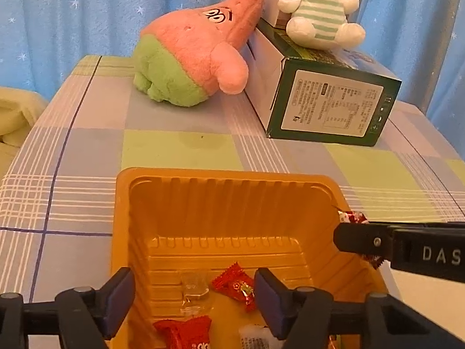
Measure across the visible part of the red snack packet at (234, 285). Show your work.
Actual size ≈ 4.3 cm
Opposite edges: (222, 272), (255, 308)
Size in pixels = √((255 − 222)² + (308 − 272)²) = 49 px
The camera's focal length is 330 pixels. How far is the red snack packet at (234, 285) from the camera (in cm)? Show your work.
Distance from the camera = focal length × actual size / size in pixels = 330 × 4.3 / 49 = 29.0 cm
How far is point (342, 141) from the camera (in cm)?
48.5
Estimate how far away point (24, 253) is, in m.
0.284
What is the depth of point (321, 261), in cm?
30.3
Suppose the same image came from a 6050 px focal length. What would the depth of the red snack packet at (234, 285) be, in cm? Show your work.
Distance from the camera = focal length × actual size / size in pixels = 6050 × 4.3 / 49 = 530.9 cm
